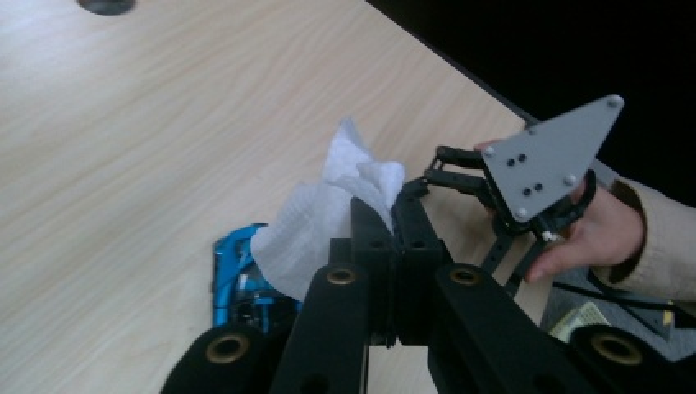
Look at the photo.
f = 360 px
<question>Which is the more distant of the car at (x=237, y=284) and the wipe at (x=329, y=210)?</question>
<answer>The car.</answer>
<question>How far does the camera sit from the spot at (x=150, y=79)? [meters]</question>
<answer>0.315 m.</answer>
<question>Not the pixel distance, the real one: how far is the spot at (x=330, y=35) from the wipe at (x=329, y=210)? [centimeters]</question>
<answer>35.5 cm.</answer>
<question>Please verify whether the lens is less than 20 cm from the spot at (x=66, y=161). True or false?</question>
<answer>False.</answer>
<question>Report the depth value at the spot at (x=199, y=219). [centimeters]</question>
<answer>27.5 cm.</answer>
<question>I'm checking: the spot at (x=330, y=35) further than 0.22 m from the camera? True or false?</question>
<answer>True.</answer>
